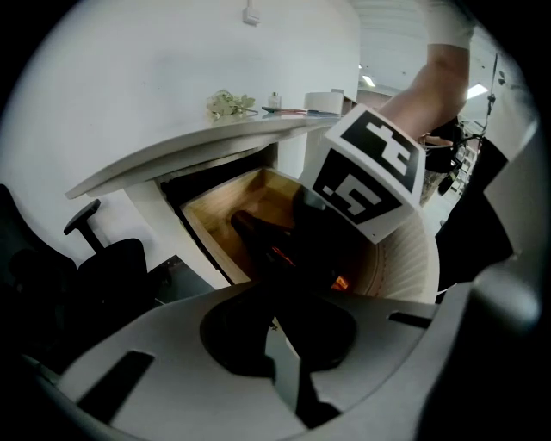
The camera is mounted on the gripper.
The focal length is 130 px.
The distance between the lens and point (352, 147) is 6 cm.
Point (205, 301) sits 6 cm from the camera.
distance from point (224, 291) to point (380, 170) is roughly 12 cm
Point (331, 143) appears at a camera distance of 6 cm.
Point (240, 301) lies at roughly 7 cm from the camera.
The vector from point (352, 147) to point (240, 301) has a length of 11 cm.
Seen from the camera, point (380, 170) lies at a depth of 5 cm.
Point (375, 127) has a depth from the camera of 6 cm.
